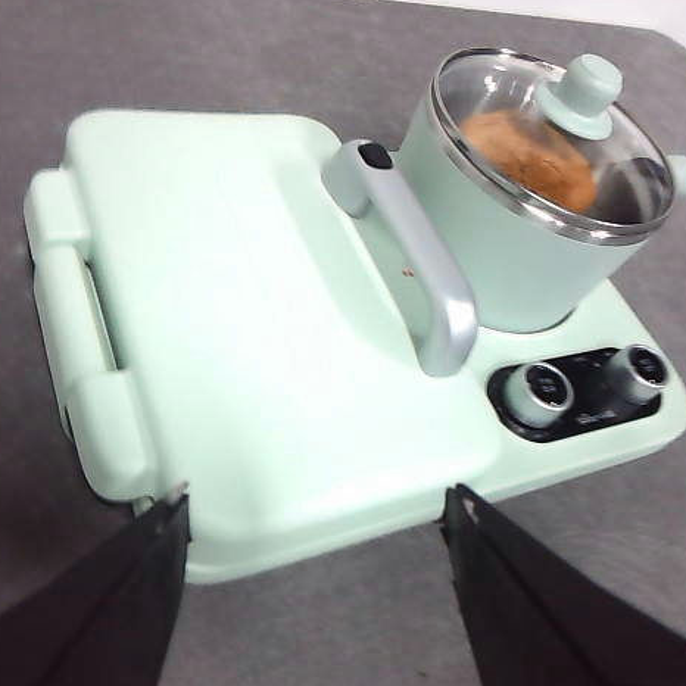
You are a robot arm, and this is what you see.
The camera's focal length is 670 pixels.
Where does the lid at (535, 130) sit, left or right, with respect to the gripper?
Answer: Right
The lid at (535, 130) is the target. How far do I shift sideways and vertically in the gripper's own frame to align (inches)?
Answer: 4.8 in right, 2.1 in up
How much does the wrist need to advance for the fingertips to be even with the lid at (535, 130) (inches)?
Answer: 11.8 in
